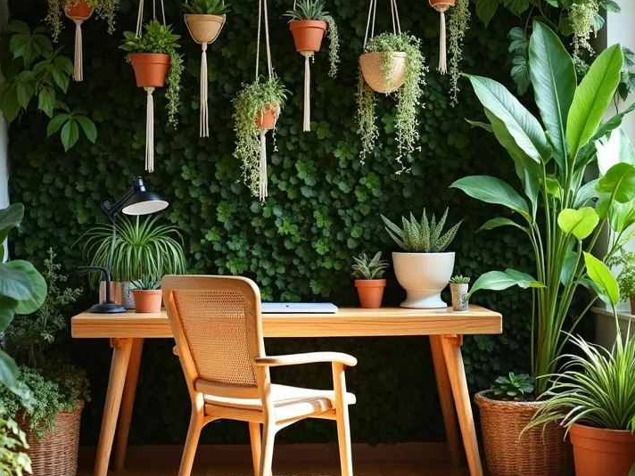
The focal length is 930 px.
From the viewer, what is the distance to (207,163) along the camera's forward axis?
14.5 feet

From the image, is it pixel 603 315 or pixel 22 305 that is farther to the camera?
pixel 603 315

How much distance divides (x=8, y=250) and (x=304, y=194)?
1410 millimetres

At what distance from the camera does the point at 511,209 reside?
174 inches

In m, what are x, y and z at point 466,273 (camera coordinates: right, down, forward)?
(0.72, 0.17, 4.47)

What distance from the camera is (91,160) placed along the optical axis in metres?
4.39

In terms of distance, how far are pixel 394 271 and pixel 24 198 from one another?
70.0 inches

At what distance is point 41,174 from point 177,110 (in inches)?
27.9

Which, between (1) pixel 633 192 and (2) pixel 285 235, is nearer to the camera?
(1) pixel 633 192

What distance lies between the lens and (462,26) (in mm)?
4425

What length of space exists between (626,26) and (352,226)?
5.16 feet

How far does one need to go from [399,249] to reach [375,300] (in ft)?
1.01

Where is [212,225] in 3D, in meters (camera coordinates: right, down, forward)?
(-0.50, -0.06, 4.41)

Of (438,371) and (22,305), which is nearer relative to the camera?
(22,305)

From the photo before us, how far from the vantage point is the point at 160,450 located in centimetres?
439

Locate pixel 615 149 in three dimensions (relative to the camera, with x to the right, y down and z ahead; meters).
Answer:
(1.28, -0.38, 4.01)

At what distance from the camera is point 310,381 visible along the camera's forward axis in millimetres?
4476

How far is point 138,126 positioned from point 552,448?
2.37 meters

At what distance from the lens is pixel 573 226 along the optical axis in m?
3.73

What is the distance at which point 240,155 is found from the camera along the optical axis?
14.4ft

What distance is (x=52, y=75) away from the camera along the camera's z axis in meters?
4.14
